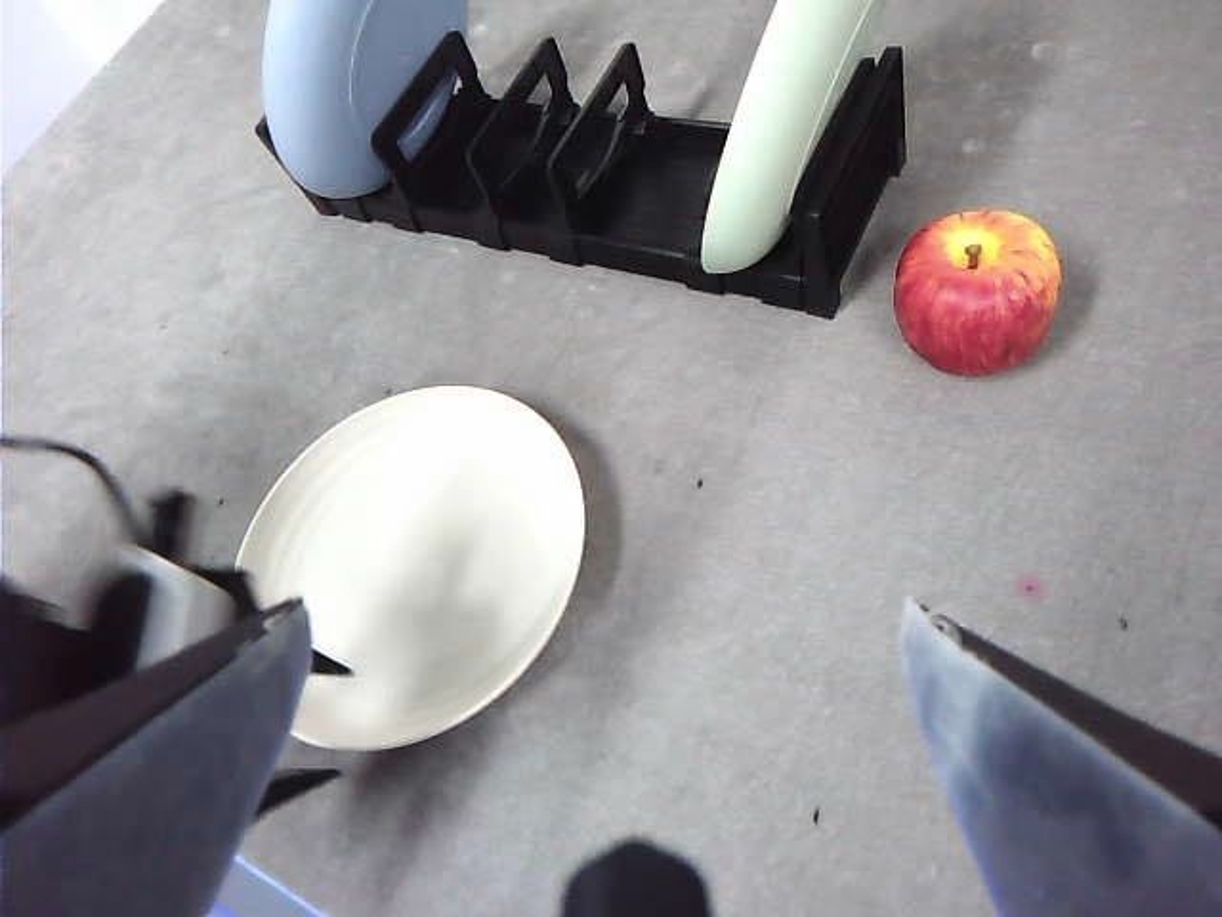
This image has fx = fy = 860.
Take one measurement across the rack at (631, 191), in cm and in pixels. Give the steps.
Physical size ≈ 12.6 cm
Edge pixels: (585, 262), (630, 45)
Size in the image = √((630 - 585)² + (262 - 45)²) = 222 px
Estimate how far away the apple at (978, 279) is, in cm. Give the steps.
Physical size ≈ 7.5 cm
Edge pixels: (978, 211), (978, 375)
Size in the image = 375 - 211 = 164 px
Depth = focal length · physical size / size in the image = 860 · 7.5 / 164 = 39.3 cm
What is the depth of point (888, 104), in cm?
45.0
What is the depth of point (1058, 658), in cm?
35.4
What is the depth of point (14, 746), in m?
0.083
